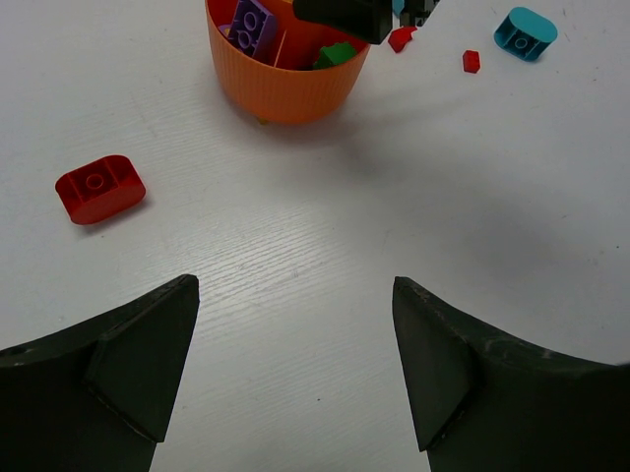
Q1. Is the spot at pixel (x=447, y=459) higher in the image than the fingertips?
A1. No.

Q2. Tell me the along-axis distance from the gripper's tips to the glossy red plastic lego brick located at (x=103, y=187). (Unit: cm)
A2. 14.8 centimetres along the approach axis.

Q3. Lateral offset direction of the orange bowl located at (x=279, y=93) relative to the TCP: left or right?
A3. Left, I think.

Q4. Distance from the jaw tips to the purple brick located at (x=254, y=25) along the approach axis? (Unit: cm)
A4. 25.1 centimetres in the pointing direction.

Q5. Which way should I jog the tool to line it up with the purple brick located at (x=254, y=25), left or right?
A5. Left, judging by the image.

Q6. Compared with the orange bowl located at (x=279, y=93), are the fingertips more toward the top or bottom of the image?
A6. The fingertips are closer to the bottom edge than the orange bowl located at (x=279, y=93).

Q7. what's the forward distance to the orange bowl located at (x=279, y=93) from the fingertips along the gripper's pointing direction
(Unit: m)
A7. Around 0.222 metres to go.

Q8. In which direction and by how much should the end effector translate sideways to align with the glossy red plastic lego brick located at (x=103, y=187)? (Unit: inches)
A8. Something like 6.4 inches to the left.

